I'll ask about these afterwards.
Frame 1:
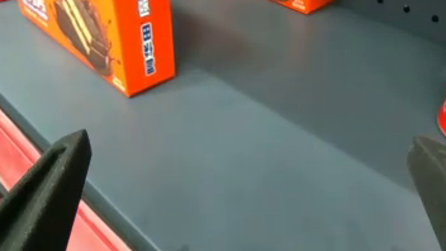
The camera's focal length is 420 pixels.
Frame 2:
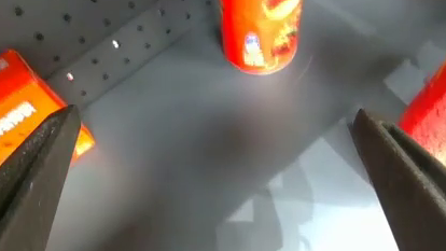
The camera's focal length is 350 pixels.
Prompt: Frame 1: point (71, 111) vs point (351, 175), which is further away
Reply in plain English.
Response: Point (71, 111) lies farther out.

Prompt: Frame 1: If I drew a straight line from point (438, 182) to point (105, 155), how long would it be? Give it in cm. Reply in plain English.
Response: Roughly 19.0 cm.

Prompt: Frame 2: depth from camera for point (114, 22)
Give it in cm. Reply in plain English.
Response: The camera is 26.6 cm from point (114, 22).

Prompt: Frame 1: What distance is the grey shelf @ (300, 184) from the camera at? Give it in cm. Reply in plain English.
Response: It's 23.1 cm away.

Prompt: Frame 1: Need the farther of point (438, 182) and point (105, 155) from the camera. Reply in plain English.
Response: Point (105, 155) is more distant.

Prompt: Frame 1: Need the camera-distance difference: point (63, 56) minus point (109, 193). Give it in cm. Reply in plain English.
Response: 10.2 cm more distance.

